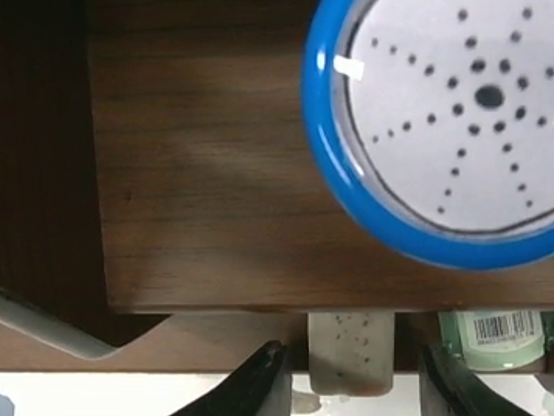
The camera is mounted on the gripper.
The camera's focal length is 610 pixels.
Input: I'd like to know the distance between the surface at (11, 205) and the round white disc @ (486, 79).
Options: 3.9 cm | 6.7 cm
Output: 6.7 cm
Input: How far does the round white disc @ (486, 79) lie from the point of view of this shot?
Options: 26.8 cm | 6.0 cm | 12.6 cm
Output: 6.0 cm
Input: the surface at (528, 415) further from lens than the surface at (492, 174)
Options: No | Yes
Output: Yes
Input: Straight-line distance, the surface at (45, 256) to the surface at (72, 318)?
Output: 1.3 cm.
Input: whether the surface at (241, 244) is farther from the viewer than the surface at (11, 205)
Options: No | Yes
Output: Yes
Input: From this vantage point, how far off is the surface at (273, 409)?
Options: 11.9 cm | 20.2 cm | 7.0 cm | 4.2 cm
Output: 11.9 cm
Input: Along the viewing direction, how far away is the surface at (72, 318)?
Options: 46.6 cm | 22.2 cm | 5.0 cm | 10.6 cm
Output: 10.6 cm
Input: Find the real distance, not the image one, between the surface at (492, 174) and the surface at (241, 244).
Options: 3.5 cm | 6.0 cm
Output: 6.0 cm
